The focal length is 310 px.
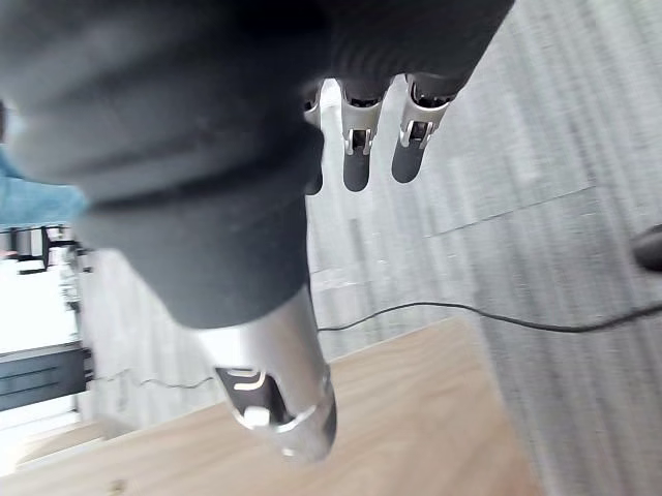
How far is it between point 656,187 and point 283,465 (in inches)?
25.35

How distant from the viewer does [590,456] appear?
0.518m

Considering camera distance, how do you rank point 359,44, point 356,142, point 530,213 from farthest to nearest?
point 530,213
point 356,142
point 359,44

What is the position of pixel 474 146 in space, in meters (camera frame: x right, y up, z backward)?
(0.316, 0.239, -0.651)

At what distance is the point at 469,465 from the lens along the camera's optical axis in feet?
1.441

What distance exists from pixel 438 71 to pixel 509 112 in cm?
66.7

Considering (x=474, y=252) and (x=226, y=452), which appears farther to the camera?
(x=474, y=252)

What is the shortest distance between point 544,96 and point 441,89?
2.074 ft

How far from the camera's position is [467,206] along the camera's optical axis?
66.3 cm

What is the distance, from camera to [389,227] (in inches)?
31.57

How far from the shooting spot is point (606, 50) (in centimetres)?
50.1

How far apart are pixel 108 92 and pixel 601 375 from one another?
0.711 metres

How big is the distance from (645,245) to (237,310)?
2.117 feet

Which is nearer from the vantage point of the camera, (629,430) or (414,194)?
(629,430)

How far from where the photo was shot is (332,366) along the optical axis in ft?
1.230

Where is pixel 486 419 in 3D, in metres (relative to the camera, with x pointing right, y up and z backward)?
(0.268, -0.259, -0.510)

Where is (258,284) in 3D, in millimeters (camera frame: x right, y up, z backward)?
(-12, -4, -57)

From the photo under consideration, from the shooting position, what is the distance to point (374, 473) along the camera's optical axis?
344 mm

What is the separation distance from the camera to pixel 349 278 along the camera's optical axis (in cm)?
89.4

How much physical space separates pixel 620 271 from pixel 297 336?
644 mm

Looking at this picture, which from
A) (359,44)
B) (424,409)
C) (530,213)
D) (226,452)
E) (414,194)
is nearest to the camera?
(359,44)

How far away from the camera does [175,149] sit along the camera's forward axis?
4.5 cm
